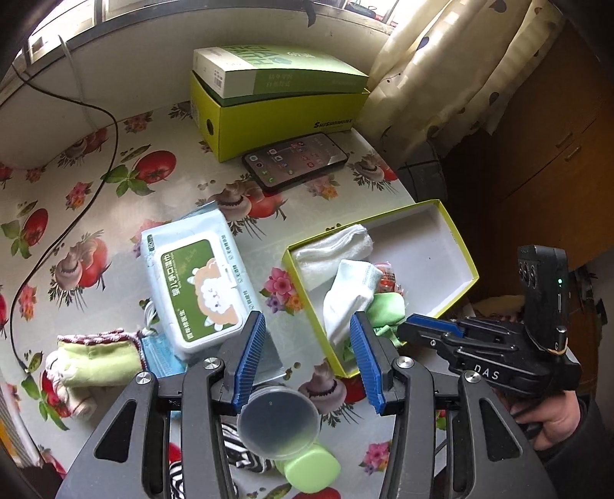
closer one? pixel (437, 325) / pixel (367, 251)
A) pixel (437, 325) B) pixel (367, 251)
A
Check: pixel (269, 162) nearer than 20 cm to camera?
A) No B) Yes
A
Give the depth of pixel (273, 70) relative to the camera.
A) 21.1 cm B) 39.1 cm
A
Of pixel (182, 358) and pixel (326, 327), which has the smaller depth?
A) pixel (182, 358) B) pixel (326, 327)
A
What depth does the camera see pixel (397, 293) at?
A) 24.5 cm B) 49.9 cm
A
